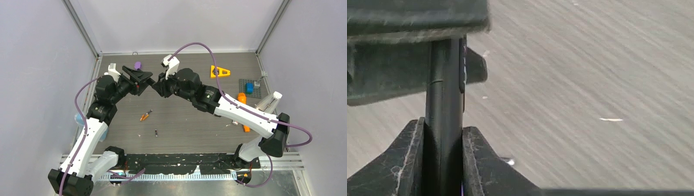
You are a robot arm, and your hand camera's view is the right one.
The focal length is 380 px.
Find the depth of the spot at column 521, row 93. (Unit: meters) 0.504
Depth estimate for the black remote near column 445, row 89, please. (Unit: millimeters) 128
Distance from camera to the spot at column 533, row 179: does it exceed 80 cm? No
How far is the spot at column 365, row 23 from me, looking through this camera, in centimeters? 11.0
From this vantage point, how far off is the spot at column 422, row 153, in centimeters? 11.4
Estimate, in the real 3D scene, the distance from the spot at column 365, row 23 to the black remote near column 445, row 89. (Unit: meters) 0.035
